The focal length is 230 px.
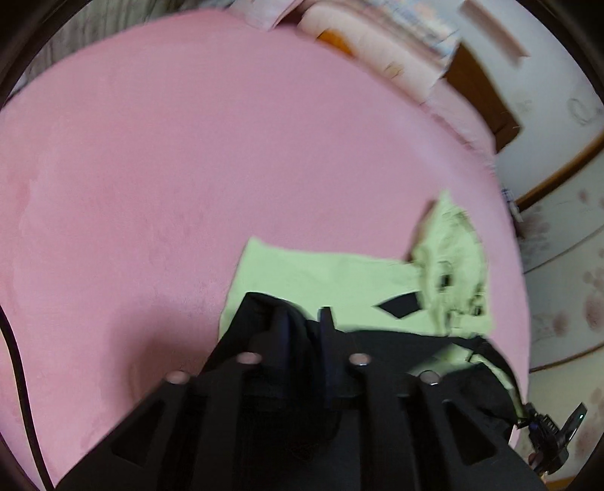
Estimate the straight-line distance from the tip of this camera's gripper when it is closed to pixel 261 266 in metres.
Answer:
0.07

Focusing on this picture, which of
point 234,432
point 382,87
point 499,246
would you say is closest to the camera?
point 234,432

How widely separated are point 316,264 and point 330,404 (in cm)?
15.5

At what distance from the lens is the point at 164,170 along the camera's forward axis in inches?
7.61

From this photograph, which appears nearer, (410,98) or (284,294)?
(284,294)

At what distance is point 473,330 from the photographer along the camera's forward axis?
0.28m

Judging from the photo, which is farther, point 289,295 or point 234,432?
point 289,295

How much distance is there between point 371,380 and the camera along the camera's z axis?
0.07m

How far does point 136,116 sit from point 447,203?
50.2 cm

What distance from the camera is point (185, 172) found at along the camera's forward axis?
202mm

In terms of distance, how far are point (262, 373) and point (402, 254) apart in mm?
257

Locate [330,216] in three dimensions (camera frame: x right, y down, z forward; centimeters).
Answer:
(3.4, -4.5, 25.8)

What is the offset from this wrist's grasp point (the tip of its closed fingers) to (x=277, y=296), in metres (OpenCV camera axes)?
(-0.018, -0.003, 0.053)

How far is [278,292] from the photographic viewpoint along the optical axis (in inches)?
7.30

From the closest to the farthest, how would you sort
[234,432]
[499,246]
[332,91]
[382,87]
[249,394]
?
[234,432] < [249,394] < [332,91] < [499,246] < [382,87]

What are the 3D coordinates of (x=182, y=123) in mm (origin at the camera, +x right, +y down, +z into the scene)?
(-143, -161, 224)

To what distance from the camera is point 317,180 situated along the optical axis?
273mm

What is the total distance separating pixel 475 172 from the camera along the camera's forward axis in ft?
2.39

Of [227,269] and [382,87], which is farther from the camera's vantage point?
[382,87]

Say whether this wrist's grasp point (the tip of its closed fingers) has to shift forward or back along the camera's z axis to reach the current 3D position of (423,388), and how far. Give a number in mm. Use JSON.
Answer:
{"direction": "back", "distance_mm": 68}

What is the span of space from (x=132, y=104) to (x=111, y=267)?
238mm

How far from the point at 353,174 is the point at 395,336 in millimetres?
222

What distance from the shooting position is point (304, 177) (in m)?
0.27

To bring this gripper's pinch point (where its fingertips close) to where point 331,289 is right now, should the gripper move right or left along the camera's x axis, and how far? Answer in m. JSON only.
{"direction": "right", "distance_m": 0.029}

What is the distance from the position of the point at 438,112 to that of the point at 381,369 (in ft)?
4.01

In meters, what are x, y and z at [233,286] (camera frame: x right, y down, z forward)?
(-0.051, 0.023, 0.173)

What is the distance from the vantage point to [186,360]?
0.14 meters
